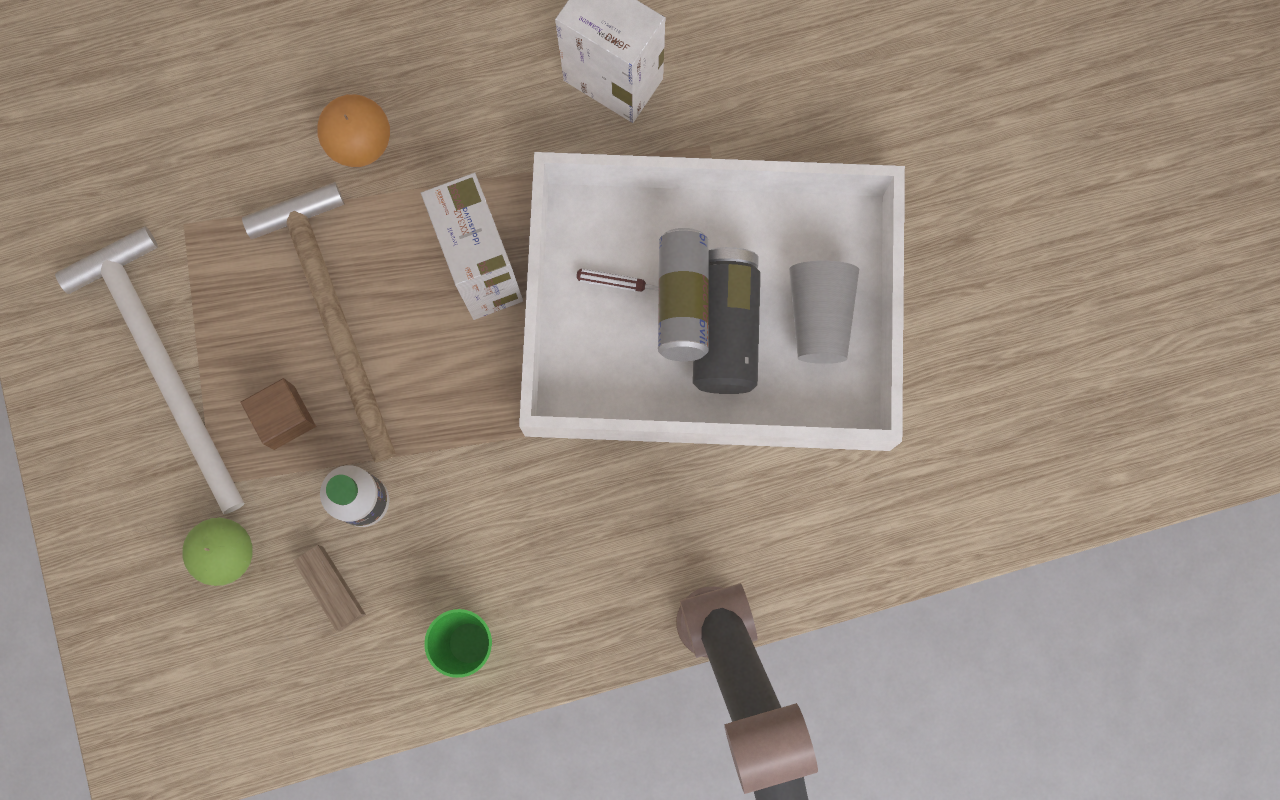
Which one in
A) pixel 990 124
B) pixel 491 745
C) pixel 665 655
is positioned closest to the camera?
pixel 665 655

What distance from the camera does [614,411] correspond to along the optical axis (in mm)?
1564

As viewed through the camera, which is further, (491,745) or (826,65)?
(491,745)

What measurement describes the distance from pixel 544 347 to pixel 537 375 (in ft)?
0.124

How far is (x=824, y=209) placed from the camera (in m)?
1.602

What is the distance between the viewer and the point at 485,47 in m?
1.641

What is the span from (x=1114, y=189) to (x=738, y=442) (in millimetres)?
520

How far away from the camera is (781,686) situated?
7.244ft

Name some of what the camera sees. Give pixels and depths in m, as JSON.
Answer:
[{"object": "screwdriver", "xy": [613, 280], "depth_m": 1.573}, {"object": "box", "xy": [472, 246], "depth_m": 1.434}]

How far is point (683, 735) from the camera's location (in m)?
2.196

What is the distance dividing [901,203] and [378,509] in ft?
2.121

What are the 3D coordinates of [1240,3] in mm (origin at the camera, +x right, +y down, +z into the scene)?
(695, -459, 1649)

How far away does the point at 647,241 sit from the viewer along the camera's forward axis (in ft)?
5.237

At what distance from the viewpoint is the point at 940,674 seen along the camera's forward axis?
7.253ft

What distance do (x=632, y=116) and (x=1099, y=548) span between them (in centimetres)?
111.8

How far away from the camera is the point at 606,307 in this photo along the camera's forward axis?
1.584m

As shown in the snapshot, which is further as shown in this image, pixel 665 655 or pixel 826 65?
pixel 826 65

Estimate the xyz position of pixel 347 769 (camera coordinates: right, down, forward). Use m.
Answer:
(-0.449, 0.568, 2.187)
